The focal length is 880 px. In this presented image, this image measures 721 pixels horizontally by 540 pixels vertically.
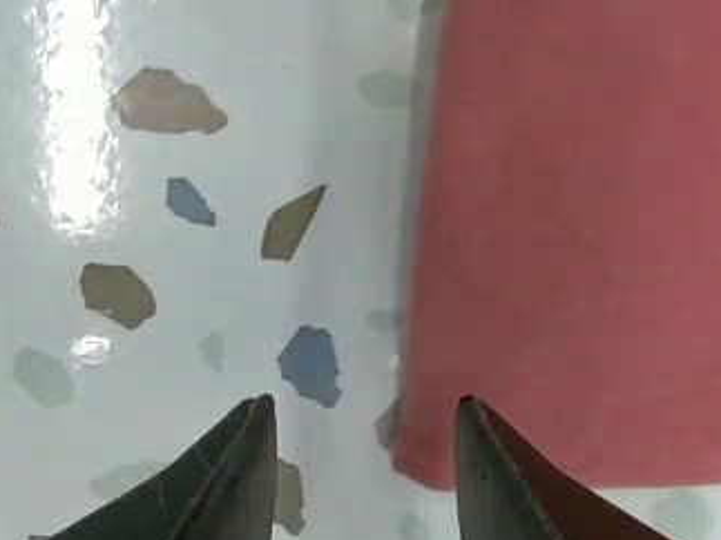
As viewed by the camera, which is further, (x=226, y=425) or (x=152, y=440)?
(x=152, y=440)

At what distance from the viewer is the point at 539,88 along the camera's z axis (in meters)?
0.167

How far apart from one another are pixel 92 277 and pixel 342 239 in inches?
1.98

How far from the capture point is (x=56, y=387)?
182mm

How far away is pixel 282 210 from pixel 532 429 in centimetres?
7.1

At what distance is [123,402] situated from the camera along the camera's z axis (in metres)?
0.184

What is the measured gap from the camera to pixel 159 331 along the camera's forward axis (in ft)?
0.589

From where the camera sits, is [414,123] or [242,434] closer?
[242,434]

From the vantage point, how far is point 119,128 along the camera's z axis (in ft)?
0.548

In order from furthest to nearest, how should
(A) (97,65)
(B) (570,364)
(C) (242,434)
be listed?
(B) (570,364) > (A) (97,65) > (C) (242,434)

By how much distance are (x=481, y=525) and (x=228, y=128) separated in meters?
0.088

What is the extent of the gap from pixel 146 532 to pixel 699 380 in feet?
0.451

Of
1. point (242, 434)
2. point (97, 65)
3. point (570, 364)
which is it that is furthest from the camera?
point (570, 364)

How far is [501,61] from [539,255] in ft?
0.128

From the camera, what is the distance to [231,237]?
0.174 metres

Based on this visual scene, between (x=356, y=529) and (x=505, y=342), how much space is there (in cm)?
5.5

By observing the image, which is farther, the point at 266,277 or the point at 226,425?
the point at 266,277

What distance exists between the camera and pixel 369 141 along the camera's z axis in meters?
0.170

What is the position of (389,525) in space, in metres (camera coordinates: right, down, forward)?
(0.007, 0.058, 0.196)

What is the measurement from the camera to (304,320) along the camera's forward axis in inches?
7.09

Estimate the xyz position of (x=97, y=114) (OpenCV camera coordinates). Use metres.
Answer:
(-0.049, -0.029, 0.166)

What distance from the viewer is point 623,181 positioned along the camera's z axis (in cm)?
17.3

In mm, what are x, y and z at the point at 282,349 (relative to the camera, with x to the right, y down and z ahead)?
(-16, 16, 182)
